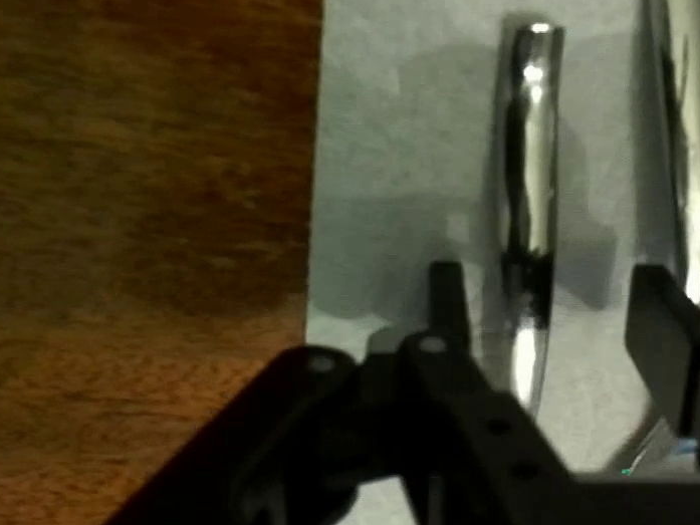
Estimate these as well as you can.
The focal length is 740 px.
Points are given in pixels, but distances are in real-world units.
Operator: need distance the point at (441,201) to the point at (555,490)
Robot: ~8.7 centimetres.
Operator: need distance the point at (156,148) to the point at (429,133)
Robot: ~5.6 centimetres.
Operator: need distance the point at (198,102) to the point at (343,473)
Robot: ~7.6 centimetres.
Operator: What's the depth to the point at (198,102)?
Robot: ~14.6 centimetres.
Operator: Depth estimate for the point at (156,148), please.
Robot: ~14.8 centimetres.
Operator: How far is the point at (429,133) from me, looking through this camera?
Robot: ~15.5 centimetres.
